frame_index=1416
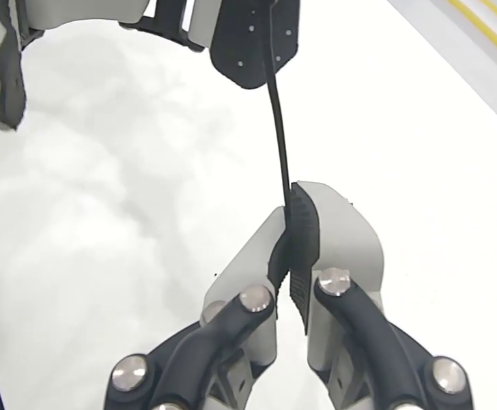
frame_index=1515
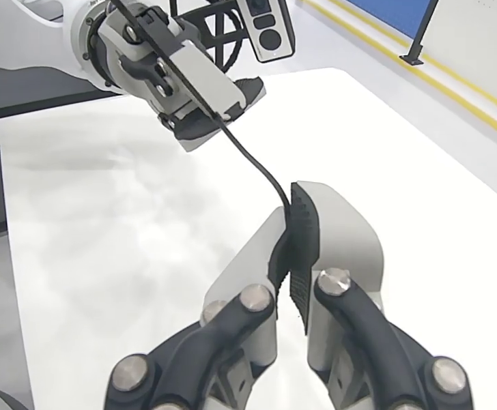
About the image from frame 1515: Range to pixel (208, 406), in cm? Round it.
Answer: 7 cm.
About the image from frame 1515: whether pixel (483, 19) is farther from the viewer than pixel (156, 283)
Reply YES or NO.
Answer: YES.
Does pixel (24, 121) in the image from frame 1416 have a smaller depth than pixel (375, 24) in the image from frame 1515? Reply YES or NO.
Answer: YES.
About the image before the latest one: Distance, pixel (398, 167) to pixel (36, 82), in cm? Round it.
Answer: 37 cm.
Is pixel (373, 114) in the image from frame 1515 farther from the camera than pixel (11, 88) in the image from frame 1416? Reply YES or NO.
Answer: YES.
